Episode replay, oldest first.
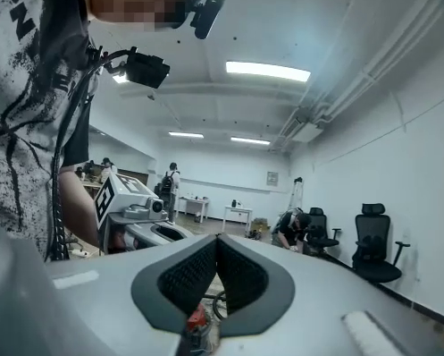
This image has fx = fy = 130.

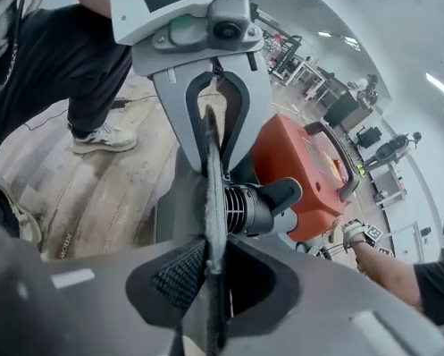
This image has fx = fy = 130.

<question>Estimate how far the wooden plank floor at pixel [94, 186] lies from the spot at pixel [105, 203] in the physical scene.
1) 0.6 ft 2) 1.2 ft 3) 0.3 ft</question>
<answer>3</answer>
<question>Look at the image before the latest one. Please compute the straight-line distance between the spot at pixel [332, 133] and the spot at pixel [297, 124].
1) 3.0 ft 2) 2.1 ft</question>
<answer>1</answer>
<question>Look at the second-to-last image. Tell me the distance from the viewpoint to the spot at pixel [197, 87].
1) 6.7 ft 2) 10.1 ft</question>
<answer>2</answer>
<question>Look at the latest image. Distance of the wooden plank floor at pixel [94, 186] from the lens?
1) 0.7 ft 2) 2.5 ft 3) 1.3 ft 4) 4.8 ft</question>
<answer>3</answer>
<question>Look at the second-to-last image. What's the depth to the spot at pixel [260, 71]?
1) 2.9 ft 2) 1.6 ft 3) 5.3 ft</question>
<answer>3</answer>
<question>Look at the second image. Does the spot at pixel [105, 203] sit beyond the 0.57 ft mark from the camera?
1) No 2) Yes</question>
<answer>2</answer>
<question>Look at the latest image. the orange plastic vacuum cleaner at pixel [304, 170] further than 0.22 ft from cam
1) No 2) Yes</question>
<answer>2</answer>
